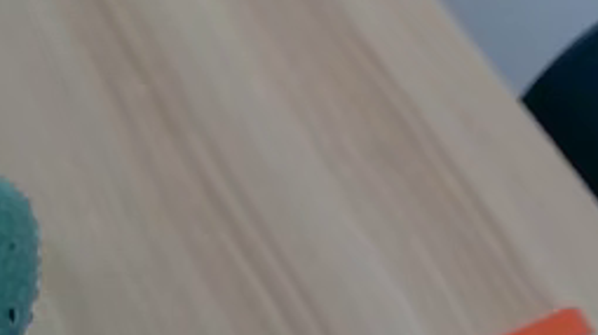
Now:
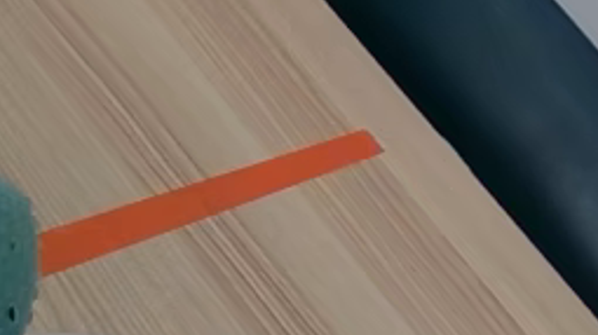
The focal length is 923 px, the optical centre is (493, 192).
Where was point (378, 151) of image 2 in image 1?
[588, 333]
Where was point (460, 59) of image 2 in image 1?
out of view
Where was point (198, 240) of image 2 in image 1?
out of view
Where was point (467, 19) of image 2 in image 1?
out of view
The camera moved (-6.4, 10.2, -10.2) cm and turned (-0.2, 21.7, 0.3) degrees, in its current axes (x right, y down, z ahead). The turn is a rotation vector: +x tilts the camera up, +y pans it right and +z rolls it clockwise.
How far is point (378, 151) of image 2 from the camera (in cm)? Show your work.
Match in image 1: (588, 333)
Lens distortion: small
Without the rotation = (588, 333) rotated by (0.2, -21.7, -0.3) degrees = (232, 335)
Disparity in y = 335 - 151 = 184 px
Pixels from centre = 335 - 192 = 143 px
Depth = (focal length * move down - pixels from centre * move ahead) / disparity = (923 * 10.2 - 143 * (-10.2)) / 184 = (9414.6 - (-1458.6)) / 184 = 10873.2 / 184 = 59.1 cm
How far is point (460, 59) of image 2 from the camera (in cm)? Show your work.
Match in image 1: out of view, so can't triangulate
Estimated depth ≈ 70.6 cm
